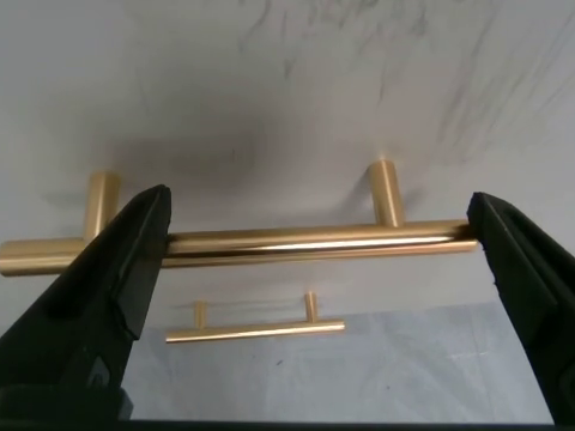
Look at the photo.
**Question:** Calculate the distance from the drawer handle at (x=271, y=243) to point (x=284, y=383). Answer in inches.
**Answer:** That's roughly 15.7 in.

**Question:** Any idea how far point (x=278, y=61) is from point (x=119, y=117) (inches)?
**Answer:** Best guess: 2.5 in.

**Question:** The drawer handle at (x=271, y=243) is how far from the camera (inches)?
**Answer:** I'd say 5.3 in.

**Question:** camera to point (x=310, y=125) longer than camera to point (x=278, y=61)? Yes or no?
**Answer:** Yes

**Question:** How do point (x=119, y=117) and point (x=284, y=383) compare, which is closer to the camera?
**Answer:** It's point (x=119, y=117).

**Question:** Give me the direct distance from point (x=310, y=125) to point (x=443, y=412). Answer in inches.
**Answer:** It comes to 17.8 in.

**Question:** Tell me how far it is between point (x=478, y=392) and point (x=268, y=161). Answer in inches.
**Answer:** 18.0 in

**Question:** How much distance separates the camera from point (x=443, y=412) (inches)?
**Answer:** About 18.3 in.

